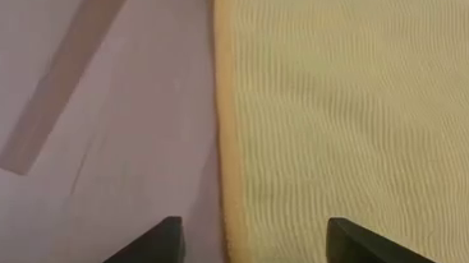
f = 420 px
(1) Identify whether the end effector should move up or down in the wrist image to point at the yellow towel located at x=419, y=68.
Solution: up
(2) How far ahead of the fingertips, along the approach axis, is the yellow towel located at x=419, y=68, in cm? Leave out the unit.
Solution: 8.0
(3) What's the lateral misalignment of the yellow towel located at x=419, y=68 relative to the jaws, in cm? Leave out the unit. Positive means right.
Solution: 7.6
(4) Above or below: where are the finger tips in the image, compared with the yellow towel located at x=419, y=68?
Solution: below
